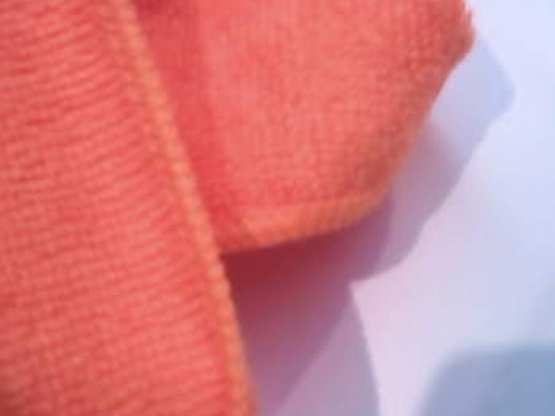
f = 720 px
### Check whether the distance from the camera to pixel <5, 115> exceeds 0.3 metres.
no

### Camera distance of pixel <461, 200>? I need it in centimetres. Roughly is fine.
Close to 14 centimetres.

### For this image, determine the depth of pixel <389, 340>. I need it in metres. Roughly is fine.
The depth is 0.13 metres.

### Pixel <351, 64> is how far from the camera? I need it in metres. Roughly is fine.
0.11 metres.

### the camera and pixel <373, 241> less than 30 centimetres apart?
yes

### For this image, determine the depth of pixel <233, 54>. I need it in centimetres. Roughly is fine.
Around 11 centimetres.

